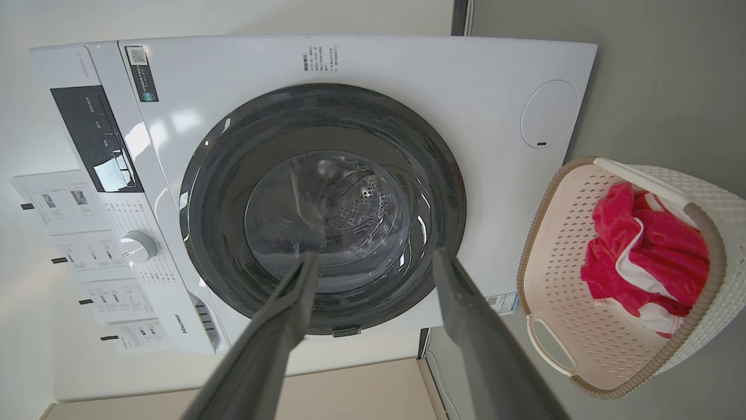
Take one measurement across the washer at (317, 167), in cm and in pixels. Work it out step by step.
Physical span ≈ 60.6 cm
Endpoints: (313, 36), (323, 340)
Span in the image = √((323 - 313)² + (340 - 36)²) = 304 px
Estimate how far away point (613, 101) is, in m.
0.48
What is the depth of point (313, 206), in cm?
59.2
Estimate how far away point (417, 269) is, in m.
0.64
